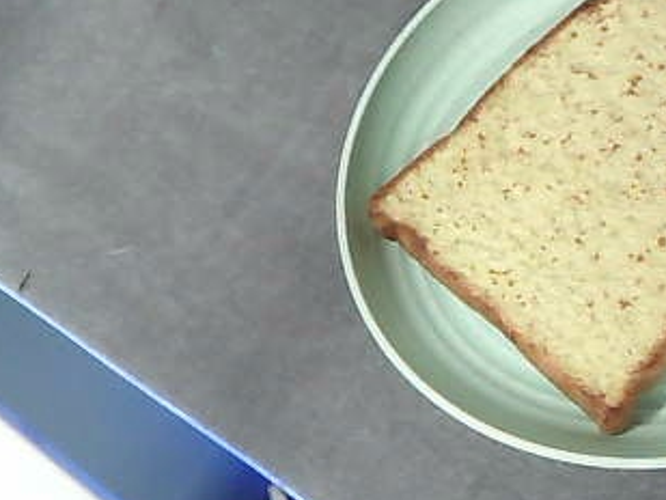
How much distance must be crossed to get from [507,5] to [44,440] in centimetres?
25.2

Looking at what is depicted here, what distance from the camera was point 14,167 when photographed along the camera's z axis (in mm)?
448

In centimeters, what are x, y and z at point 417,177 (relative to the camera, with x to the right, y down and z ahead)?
(2.9, -2.5, 34.8)

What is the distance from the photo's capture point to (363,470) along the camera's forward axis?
34.5 cm

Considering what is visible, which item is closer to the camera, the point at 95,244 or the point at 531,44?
the point at 531,44

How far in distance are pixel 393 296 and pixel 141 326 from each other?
0.368 ft

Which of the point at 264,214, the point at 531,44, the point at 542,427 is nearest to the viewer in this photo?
the point at 542,427

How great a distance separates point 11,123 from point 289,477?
0.223m

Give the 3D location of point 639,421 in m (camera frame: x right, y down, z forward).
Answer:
(0.100, 0.056, 0.320)

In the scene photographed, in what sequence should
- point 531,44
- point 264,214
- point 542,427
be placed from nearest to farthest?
point 542,427, point 531,44, point 264,214

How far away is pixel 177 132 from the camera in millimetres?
421

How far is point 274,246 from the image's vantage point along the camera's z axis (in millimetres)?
386

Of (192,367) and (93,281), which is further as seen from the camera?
(93,281)

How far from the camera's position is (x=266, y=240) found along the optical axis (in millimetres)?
388

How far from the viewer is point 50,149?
1.457 feet

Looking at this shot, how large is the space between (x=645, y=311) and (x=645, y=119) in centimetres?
6.6

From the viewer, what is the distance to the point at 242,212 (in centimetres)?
39.6

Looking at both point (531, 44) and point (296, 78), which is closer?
point (531, 44)

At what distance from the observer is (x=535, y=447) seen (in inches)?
12.11

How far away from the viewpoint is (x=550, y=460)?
0.326m

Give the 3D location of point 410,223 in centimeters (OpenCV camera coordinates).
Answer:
(2.7, -0.9, 34.3)

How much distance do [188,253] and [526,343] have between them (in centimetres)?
14.9

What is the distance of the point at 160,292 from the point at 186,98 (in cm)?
8.8
